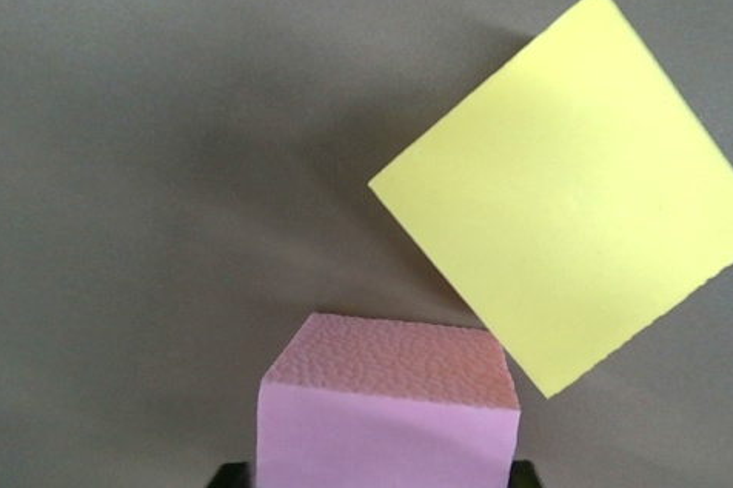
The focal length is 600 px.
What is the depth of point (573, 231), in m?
0.118
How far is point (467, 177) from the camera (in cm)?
11.7
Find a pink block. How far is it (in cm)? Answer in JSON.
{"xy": [390, 416], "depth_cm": 13.0}
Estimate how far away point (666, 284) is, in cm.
11.9
